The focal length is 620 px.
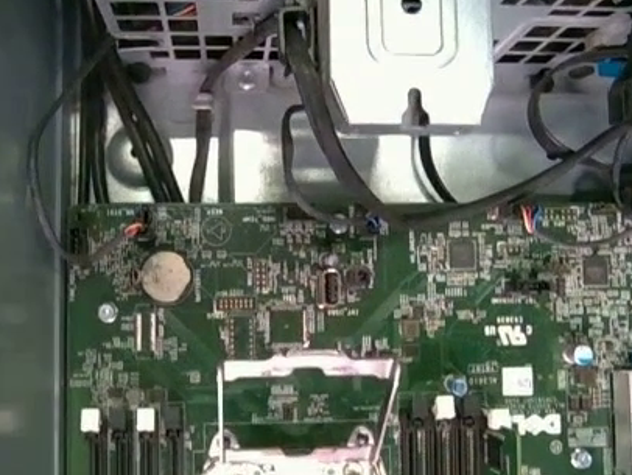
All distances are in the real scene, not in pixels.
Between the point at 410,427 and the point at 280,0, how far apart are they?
0.17 meters

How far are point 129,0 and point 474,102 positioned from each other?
0.404 ft

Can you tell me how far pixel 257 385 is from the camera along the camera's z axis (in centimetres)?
25.3

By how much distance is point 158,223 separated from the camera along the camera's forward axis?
0.25 meters

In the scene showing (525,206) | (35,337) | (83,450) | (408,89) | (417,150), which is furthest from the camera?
(417,150)

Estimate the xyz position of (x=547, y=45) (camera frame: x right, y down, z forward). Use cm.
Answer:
(9.6, -8.0, 27.2)

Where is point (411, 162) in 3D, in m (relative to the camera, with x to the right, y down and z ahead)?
(0.043, -0.033, 0.286)

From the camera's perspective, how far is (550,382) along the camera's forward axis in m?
0.27

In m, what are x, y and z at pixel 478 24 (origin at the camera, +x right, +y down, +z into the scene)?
(0.048, -0.063, 0.192)

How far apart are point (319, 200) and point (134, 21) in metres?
0.10

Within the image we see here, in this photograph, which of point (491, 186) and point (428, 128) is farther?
point (491, 186)

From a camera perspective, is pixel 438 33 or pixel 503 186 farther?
pixel 503 186

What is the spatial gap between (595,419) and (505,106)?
0.14 metres

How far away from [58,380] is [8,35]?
12.9 cm

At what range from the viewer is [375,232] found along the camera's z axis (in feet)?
0.87

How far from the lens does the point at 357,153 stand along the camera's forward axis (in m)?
0.28

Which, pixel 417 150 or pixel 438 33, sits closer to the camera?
pixel 438 33

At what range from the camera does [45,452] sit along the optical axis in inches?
8.67

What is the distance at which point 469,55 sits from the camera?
0.19 m

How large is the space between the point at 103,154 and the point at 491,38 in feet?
0.55

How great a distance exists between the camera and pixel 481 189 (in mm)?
290

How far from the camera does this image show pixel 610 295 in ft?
0.92

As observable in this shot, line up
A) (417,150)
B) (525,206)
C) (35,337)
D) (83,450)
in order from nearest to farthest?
(35,337), (83,450), (525,206), (417,150)
